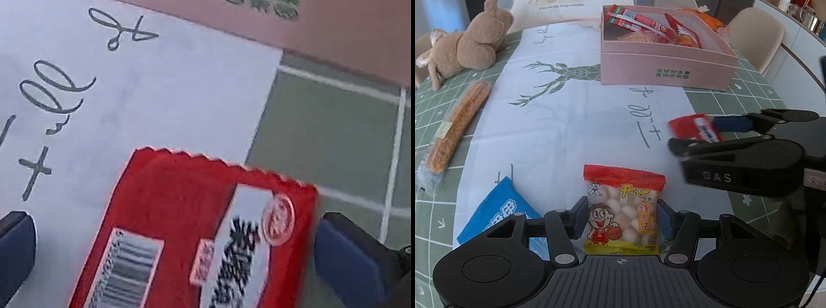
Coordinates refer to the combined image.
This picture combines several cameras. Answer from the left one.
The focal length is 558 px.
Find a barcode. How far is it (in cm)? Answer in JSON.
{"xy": [123, 283], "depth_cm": 12.6}
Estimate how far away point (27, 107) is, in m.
0.195
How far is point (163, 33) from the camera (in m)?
0.218
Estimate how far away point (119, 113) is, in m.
0.193
